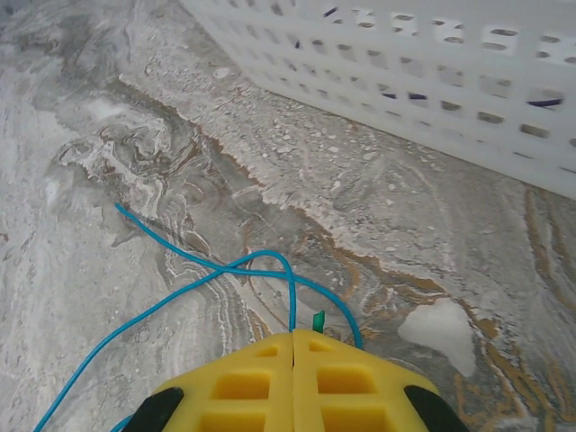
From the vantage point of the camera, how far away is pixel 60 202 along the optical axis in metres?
0.182

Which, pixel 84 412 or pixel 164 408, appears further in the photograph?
pixel 84 412

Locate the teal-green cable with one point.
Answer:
(317, 319)

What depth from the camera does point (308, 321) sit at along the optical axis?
11.2cm

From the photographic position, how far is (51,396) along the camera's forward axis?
0.123 m

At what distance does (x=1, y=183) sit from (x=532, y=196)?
27.0cm

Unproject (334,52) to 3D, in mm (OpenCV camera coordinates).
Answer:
(14, -49, 105)

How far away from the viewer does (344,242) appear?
0.124m

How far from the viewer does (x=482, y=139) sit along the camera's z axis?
102 mm

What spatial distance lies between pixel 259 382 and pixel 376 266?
59mm

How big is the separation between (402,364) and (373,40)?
88 millimetres

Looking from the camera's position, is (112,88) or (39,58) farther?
(39,58)

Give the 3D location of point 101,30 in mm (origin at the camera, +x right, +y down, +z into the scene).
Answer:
(-159, -158, 295)

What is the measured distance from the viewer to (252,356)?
7.6 centimetres

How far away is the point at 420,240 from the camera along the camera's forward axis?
116 millimetres

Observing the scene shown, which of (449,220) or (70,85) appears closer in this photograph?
(449,220)

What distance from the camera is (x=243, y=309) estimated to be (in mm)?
121

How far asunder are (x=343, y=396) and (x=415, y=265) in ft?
0.206
